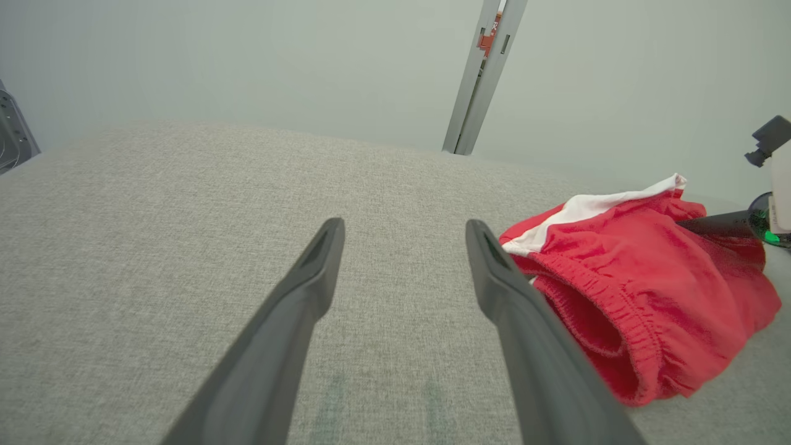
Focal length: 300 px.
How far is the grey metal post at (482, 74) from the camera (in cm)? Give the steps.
Actual size ≈ 7.8 cm
Opposite edges: (465, 68), (499, 80)
Apparent size = √((499 − 465)² + (80 − 68)²) = 36 px
Distance = focal length × actual size / apparent size = 300 × 7.8 / 36 = 65.0 cm
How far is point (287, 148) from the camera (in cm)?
33.1
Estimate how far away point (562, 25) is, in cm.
57.6
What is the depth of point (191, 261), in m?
0.191
